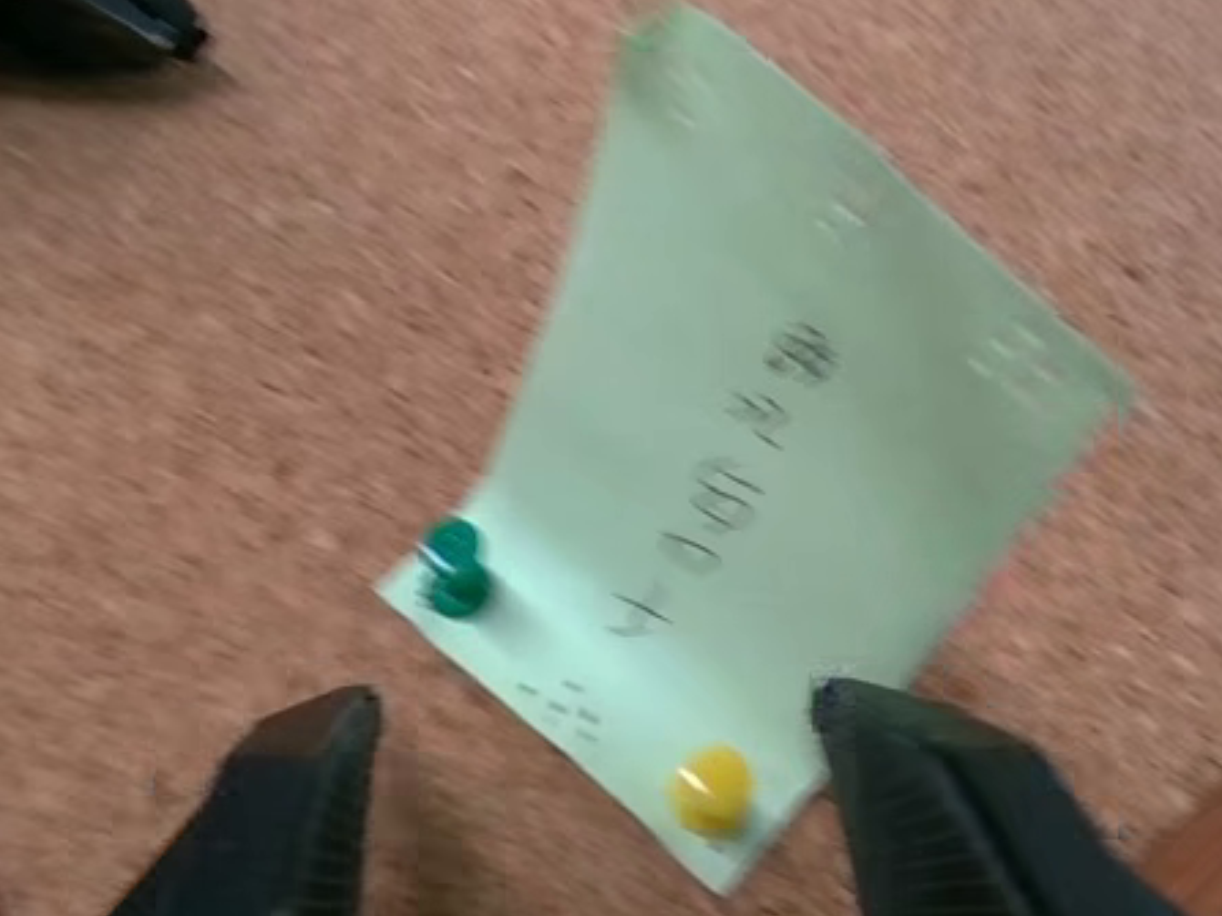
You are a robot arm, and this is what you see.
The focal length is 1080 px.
### Width across the green note @ (794, 416), please.
roughly 64 millimetres

